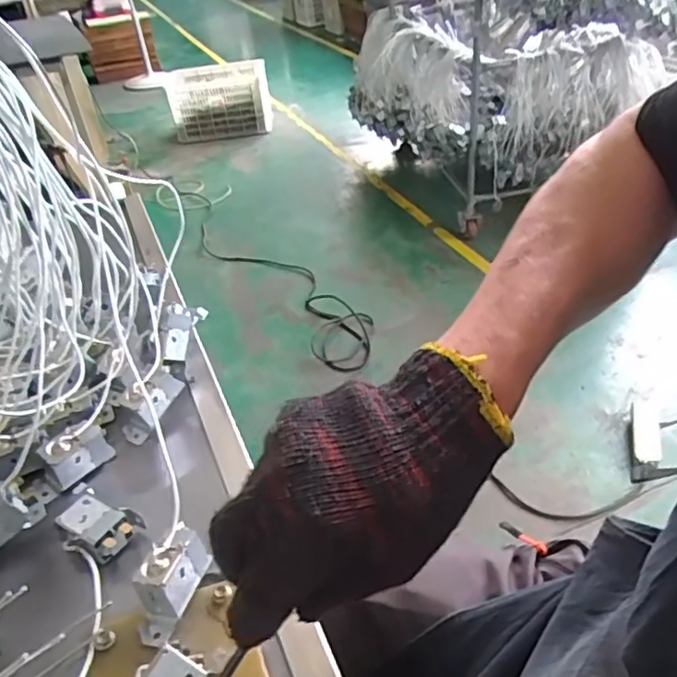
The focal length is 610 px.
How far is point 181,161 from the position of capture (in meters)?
2.779

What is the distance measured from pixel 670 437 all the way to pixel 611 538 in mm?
1202

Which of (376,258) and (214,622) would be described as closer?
(214,622)

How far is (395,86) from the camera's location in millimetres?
2145

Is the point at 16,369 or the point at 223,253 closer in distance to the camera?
the point at 16,369

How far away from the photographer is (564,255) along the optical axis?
0.321 metres

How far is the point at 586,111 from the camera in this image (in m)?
1.816

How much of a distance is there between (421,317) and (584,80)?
838 millimetres

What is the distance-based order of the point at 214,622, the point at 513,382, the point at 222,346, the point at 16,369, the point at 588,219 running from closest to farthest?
the point at 513,382
the point at 588,219
the point at 214,622
the point at 16,369
the point at 222,346

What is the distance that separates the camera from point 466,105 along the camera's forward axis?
6.525 feet

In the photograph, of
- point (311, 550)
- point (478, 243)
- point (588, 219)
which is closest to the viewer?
point (311, 550)

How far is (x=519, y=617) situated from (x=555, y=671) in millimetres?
75

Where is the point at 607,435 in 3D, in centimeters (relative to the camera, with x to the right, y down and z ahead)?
(65.7, 23.8, 149.6)

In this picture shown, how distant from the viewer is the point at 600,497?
1335mm

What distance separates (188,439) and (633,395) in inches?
52.92

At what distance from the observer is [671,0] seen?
1.646 meters

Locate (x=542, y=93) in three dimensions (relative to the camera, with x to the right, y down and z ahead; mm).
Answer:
(613, -735, 1836)

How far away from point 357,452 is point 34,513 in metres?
0.318

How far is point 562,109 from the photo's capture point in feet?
6.159

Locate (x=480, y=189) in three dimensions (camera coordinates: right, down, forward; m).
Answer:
(0.465, -0.490, 2.011)

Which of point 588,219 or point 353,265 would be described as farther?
point 353,265

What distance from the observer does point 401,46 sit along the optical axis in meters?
2.057

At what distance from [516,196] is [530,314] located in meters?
1.888
